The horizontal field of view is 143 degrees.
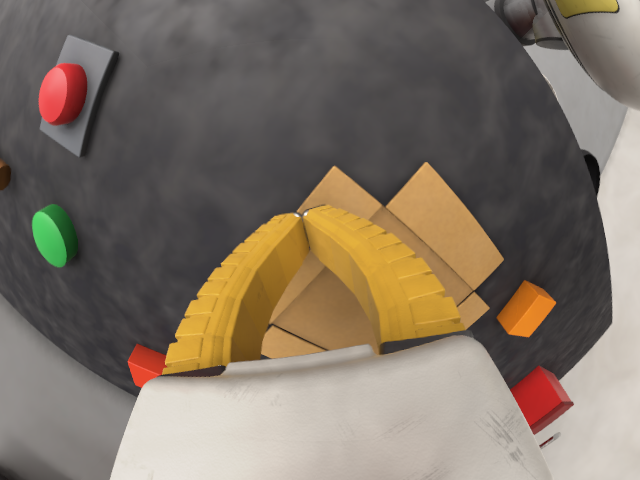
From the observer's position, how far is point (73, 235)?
0.188 metres

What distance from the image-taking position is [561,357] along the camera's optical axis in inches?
16.42

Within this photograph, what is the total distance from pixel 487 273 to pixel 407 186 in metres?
0.146

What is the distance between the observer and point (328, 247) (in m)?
0.133

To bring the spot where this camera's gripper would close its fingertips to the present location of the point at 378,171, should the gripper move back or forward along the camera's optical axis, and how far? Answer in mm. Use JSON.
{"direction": "forward", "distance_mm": 21}

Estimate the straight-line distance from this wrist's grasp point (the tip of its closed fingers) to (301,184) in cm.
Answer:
4.2

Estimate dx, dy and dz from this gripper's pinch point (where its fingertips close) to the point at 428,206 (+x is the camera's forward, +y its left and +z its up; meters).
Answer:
(0.030, -0.099, 0.021)

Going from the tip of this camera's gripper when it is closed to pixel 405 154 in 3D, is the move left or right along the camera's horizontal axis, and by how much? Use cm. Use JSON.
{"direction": "right", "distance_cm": 7.5}

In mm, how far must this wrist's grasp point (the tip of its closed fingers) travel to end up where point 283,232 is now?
30

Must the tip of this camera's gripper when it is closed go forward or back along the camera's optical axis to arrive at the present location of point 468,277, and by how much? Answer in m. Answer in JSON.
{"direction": "forward", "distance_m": 0.069}

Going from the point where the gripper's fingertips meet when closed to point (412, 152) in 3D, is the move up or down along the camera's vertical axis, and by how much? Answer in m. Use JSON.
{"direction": "up", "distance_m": 0.061}

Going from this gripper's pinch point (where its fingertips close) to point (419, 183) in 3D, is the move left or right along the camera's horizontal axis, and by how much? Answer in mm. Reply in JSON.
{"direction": "right", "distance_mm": 88}

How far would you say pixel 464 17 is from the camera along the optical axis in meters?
0.128

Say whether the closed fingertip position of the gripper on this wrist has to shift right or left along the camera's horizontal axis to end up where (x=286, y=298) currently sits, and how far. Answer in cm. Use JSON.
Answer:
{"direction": "left", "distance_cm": 2.2}

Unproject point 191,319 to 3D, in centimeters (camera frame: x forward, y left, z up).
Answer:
(8.3, 4.7, -2.9)

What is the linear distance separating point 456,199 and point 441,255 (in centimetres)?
5.5

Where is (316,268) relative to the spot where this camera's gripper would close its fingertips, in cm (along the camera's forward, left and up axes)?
(5.1, -0.6, -3.1)

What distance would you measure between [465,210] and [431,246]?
0.149 feet

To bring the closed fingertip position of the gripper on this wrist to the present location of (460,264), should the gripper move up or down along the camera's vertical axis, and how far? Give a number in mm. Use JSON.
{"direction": "down", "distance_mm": 31}

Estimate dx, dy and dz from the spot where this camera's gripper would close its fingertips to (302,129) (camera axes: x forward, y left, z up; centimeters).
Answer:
(0.4, 0.3, 7.2)
